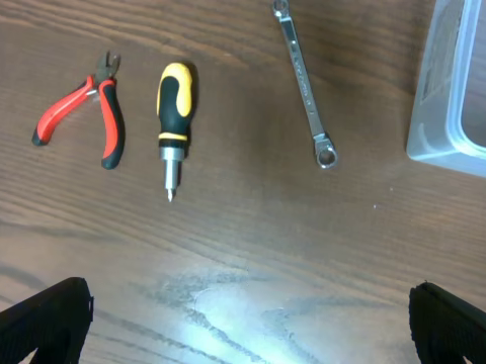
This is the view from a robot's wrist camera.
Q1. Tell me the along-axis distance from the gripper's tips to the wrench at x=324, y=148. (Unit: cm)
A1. 20.4 cm

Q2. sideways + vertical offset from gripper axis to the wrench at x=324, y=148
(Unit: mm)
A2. right by 65 mm, down by 28 mm

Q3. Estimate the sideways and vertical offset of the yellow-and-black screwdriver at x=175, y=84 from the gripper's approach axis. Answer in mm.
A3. left by 64 mm, up by 24 mm

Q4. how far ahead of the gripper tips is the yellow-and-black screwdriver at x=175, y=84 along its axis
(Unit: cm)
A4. 21.6 cm

